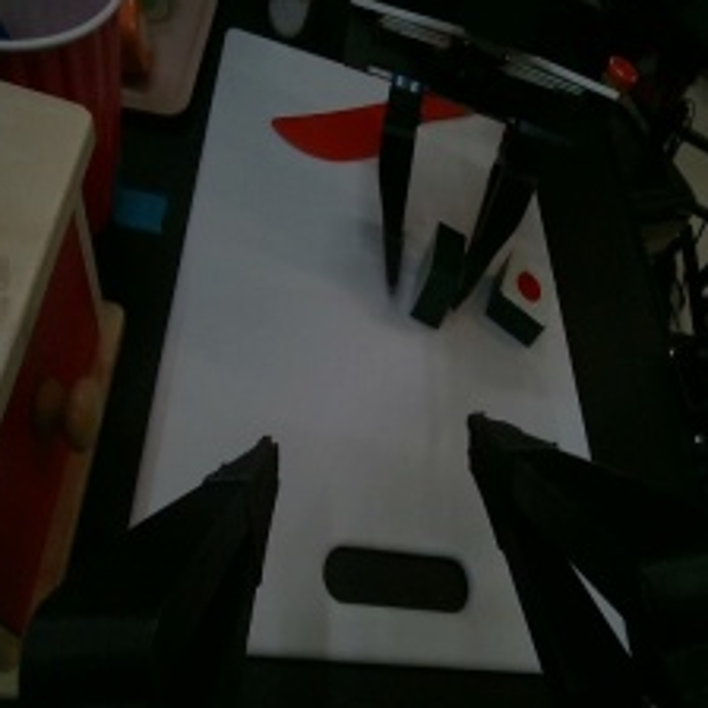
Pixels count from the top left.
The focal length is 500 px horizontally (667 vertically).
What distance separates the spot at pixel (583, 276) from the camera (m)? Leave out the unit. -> 0.421
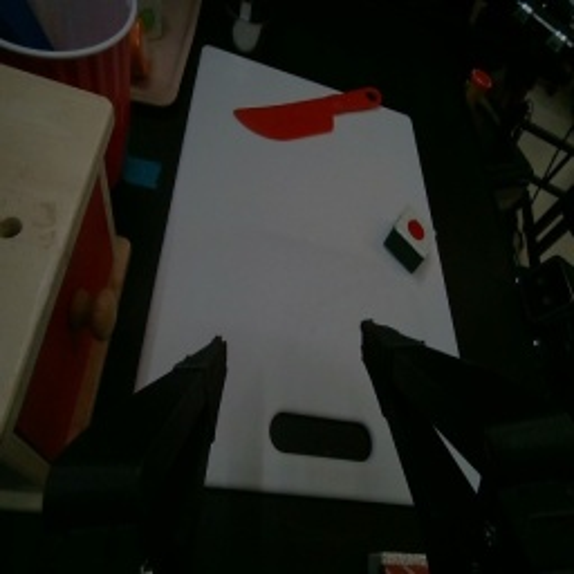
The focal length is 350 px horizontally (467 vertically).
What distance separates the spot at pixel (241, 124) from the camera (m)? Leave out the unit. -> 0.385
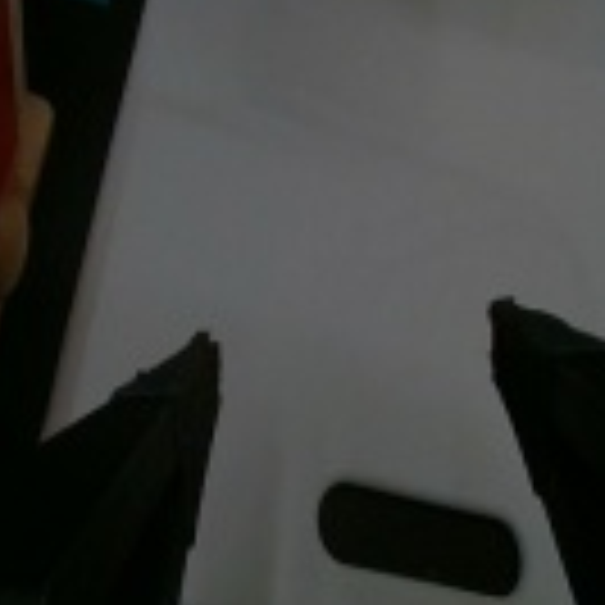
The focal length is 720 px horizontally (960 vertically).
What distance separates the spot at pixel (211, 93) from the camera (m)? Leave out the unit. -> 0.318
